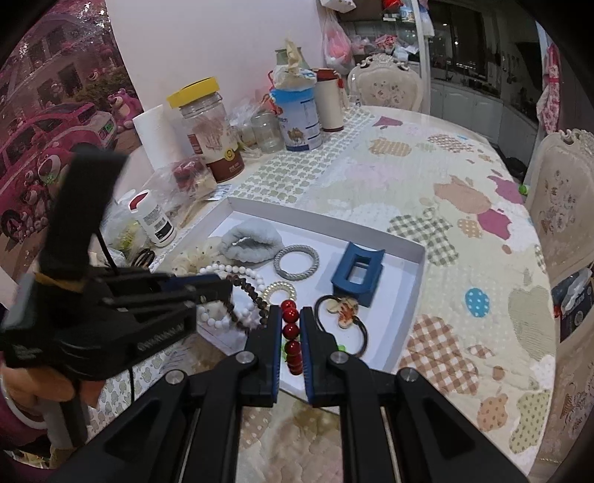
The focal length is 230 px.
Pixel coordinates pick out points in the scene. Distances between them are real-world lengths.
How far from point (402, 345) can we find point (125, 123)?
64.4 centimetres

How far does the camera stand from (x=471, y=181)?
1.127ft

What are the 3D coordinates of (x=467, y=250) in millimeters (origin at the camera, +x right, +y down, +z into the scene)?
(263, -6, 253)

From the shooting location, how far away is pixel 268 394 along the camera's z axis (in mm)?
66

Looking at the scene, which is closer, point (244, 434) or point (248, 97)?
point (244, 434)

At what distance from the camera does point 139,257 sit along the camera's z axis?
0.394 m

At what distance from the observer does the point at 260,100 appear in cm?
58.2

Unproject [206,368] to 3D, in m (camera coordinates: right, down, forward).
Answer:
(-0.093, 0.133, 0.229)

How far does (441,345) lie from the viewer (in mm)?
189

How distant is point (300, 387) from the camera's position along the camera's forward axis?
19.8 cm

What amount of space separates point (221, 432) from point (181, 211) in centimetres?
47.0

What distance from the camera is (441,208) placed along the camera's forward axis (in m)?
0.314

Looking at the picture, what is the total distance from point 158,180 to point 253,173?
0.220 m

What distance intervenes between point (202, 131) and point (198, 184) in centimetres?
12.4

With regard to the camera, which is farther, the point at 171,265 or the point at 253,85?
the point at 253,85

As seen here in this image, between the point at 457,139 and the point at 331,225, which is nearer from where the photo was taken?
the point at 331,225

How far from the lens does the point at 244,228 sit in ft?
0.933

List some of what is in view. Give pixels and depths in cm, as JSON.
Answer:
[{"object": "white tray", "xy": [416, 260], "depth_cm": 25.8}]
